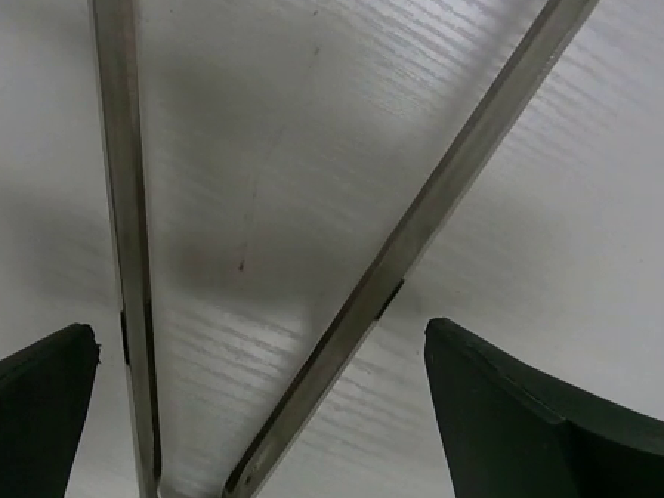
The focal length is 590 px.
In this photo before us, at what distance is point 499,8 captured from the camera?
13.7cm

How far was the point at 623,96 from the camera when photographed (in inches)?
5.70

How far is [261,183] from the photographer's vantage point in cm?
14.9

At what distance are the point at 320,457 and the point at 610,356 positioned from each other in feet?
0.289

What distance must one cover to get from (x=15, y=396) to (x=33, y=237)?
0.064m

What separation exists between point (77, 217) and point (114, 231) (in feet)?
0.034

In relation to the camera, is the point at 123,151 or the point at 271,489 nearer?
the point at 123,151

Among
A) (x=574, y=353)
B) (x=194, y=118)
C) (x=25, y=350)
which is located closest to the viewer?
(x=25, y=350)

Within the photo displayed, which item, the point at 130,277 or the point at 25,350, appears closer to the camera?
the point at 25,350

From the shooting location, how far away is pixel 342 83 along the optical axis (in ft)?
0.465

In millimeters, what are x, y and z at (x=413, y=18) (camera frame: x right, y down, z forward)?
(18, -53, 137)

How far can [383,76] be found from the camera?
141mm

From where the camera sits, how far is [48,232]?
0.152m

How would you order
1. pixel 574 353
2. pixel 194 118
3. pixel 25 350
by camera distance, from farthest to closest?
pixel 574 353
pixel 194 118
pixel 25 350

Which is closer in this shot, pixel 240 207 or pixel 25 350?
pixel 25 350

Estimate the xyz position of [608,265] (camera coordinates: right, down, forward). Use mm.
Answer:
(72, 4, 159)

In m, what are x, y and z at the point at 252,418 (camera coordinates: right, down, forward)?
(-0.024, 0.051, 0.173)

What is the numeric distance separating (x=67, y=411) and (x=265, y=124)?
0.082 meters

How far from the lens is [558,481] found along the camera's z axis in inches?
3.18

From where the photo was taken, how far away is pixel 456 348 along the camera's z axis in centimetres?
12.6

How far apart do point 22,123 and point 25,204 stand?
0.022 metres

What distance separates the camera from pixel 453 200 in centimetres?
15.2

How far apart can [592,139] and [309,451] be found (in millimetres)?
117
